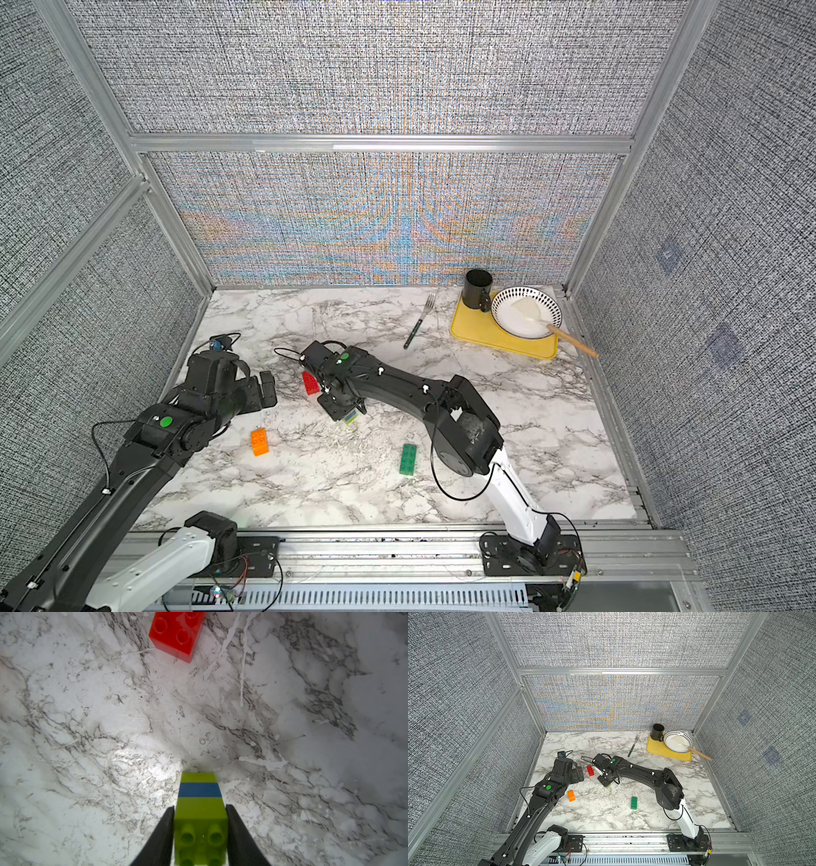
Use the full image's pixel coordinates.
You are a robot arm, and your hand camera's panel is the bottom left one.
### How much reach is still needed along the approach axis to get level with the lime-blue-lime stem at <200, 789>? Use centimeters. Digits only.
1.6

